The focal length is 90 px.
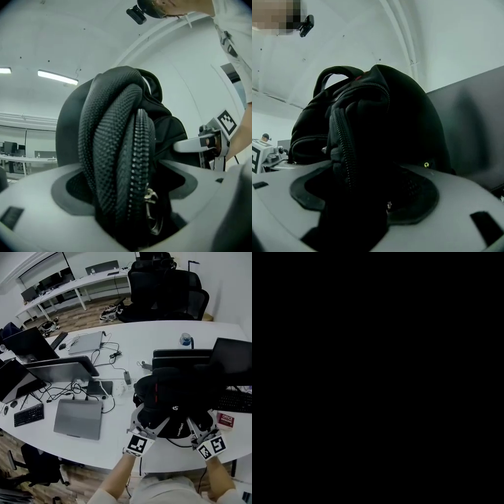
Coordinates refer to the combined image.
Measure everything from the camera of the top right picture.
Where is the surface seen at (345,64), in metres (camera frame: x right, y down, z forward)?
(-0.869, -1.743, 1.979)

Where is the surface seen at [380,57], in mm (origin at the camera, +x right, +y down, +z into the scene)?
(122, -1869, 2003)

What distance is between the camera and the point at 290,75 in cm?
153.4

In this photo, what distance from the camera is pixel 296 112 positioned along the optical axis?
3004mm

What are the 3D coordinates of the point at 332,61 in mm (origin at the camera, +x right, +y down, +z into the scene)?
(-1178, -1750, 1760)

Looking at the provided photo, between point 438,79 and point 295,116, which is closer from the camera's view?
point 438,79

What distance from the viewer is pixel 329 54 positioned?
1543 millimetres

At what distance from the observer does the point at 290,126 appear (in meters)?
2.633

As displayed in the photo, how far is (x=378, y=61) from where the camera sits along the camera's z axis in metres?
2.125

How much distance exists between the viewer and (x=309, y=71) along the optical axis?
1.751 m

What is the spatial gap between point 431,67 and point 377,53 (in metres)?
1.380

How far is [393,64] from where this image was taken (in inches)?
89.42

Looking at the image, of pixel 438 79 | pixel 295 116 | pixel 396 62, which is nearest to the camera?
pixel 438 79

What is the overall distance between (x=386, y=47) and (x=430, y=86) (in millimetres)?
1584

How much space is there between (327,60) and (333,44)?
1.645 feet

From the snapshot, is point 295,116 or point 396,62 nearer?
point 396,62

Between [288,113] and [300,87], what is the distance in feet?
5.169

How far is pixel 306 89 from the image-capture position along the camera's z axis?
7.740 ft

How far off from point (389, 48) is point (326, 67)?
1823mm

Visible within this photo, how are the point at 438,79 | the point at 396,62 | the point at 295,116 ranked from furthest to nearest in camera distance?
the point at 295,116
the point at 396,62
the point at 438,79

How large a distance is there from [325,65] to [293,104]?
2844 millimetres

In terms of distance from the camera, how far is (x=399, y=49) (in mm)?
1825
